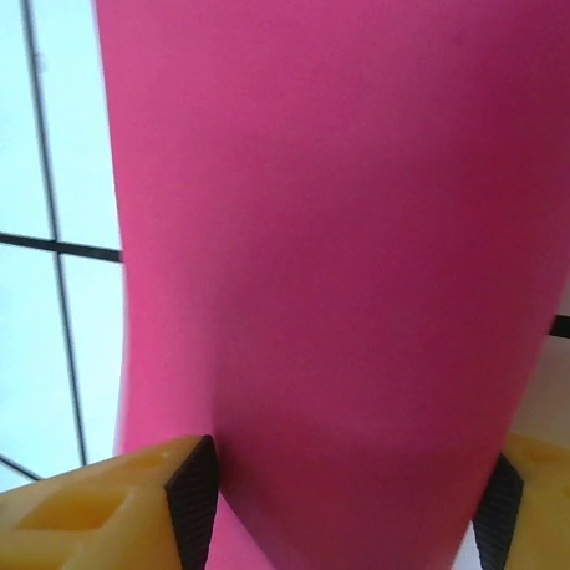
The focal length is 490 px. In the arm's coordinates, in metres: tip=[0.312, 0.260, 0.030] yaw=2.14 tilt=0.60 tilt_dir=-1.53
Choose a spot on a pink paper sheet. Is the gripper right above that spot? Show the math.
Pink paper sheet: pixel (362, 159)
Spot straight below the gripper: (352, 447)
Error right in the picture ≈ 0.002 m
Error up in the picture ≈ 0.056 m
Picture right, in the arm's axes = (cos(yaw), sin(yaw)) = (cos(2.14), sin(2.14)) = (-0.539, 0.842)
Picture up, in the arm's axes = (-sin(yaw), cos(yaw)) = (-0.842, -0.539)
Move = error right × picture right + error up × picture up = 0.002 × (-0.539, 0.842) + 0.056 × (-0.842, -0.539) = (-0.048, -0.029) m
Target = tip + move = (0.312, 0.260) + (-0.048, -0.029) = (0.264, 0.231) m
Distance to move = √((-0.048)² + (-0.029)²) = 0.056 m
Lined up (within 0.02 m)? 0.056 ≥ 0.02, so no
